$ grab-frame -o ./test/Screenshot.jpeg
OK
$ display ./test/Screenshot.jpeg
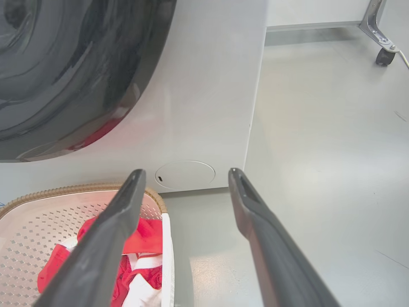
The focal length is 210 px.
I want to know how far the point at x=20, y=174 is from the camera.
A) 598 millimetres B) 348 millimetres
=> B
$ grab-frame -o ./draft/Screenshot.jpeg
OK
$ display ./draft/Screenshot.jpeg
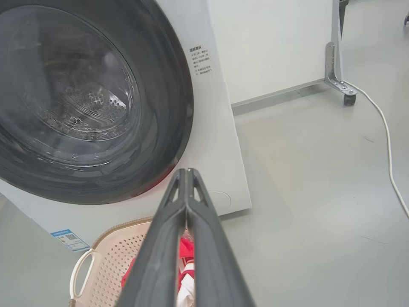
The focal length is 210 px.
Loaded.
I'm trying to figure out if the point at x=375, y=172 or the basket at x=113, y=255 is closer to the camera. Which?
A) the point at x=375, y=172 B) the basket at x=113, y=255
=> B
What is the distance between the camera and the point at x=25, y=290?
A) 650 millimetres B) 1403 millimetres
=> A
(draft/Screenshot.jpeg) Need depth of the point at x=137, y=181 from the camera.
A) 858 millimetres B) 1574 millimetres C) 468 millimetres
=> C
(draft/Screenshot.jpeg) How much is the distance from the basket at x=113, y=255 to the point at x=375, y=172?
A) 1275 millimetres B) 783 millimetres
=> B
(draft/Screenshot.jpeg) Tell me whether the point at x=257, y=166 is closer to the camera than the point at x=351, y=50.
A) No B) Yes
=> B
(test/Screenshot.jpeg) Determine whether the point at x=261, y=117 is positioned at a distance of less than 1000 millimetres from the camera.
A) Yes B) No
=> A
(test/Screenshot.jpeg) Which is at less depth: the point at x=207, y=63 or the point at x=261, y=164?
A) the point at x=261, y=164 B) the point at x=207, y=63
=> B
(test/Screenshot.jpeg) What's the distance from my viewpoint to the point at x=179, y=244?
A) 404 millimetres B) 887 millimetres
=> A
